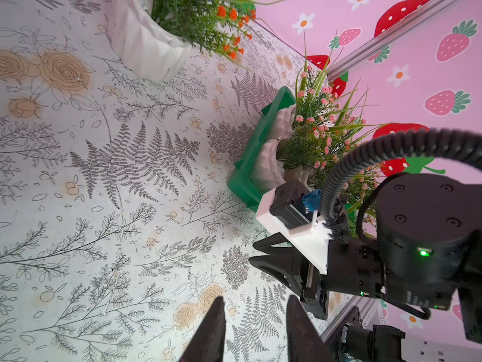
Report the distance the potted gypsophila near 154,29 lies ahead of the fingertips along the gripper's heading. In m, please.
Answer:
About 0.206 metres along the axis.
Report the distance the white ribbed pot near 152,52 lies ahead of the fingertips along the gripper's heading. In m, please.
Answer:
About 0.219 metres along the axis.
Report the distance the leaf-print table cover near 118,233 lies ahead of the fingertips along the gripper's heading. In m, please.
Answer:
About 0.119 metres along the axis.
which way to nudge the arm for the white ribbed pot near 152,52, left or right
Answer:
Should be left.
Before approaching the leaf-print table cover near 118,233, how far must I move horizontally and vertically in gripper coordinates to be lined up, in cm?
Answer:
The gripper should go 15.9 centimetres left and 5.9 centimetres down.
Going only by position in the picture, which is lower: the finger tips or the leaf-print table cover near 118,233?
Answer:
In the picture, the finger tips appear lower than the leaf-print table cover near 118,233.
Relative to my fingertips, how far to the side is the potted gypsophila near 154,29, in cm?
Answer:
Best guess: 11.4 centimetres left.
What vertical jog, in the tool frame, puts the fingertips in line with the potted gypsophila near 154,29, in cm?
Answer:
For the arm to point straight at the potted gypsophila near 154,29, its up/down shift in gripper coordinates is 13.2 centimetres up.
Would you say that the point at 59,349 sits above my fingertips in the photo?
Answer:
No.
